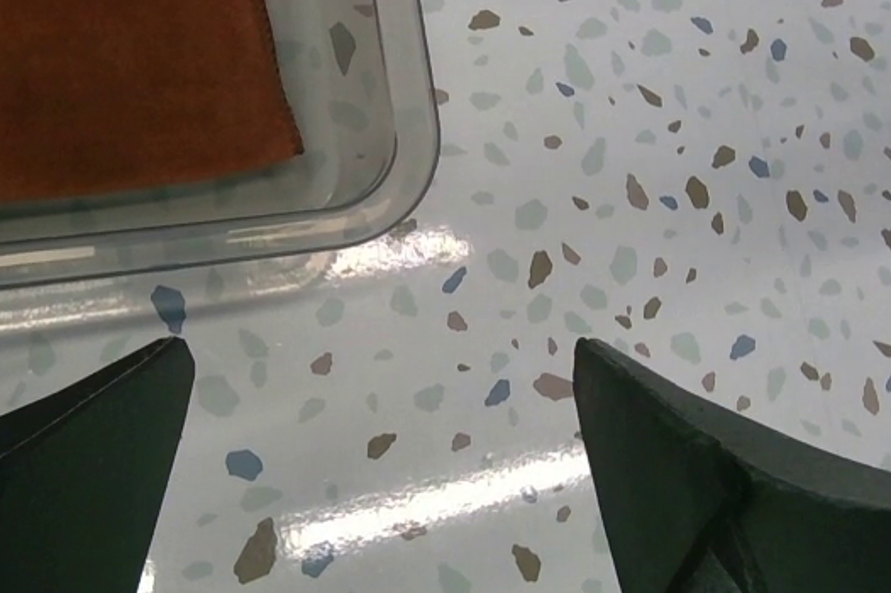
1. How far forward along the gripper's axis does the brown towel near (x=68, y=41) sit relative to the gripper's fingertips?
15.0 centimeters
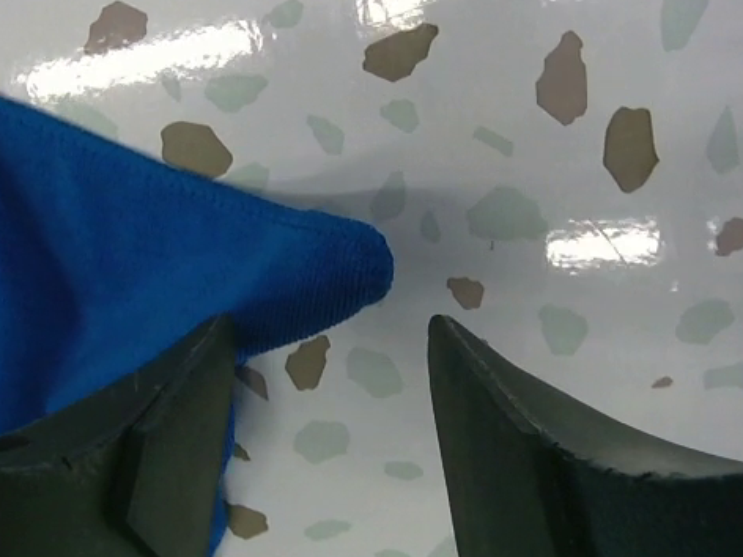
2. How far forward along the gripper's axis does the blue towel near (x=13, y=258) sit relative to the gripper's fingertips?
3.1 centimeters
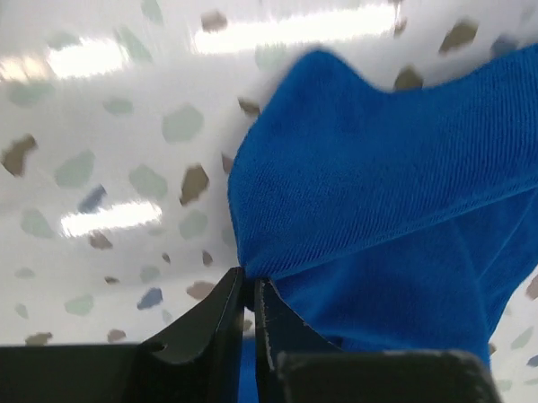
3. How far forward along the gripper's axis does the blue towel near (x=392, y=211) sit relative to the gripper's fingertips?
2.2 centimeters
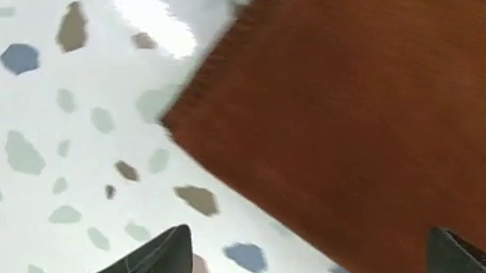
4. How far forward along the gripper's axis does the rust-brown towel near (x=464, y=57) sit relative to the gripper's fingertips?
6.8 centimeters
